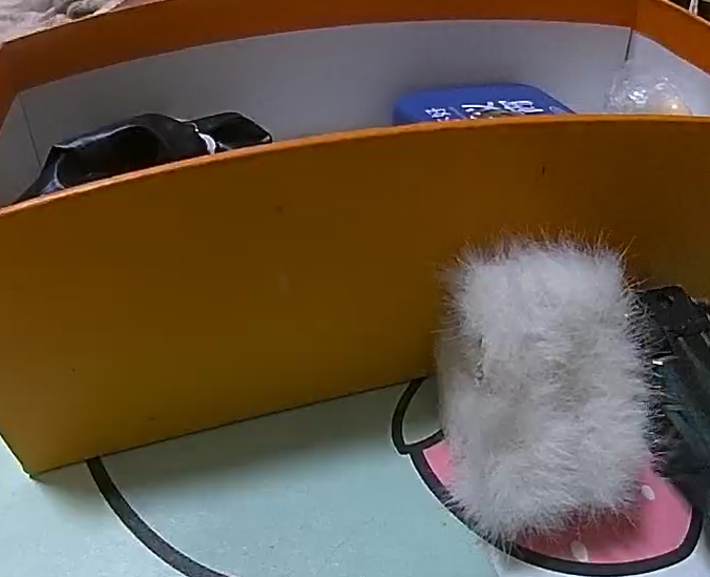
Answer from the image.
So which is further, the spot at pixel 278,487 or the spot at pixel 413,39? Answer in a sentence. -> The spot at pixel 413,39 is further away.
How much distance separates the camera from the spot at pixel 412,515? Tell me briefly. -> Depth: 128 millimetres.
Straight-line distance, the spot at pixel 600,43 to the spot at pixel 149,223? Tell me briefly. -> 213 millimetres or so.
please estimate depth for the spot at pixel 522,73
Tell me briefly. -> Depth: 243 millimetres.
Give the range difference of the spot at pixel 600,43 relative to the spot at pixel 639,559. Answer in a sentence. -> I'd say 125 millimetres.
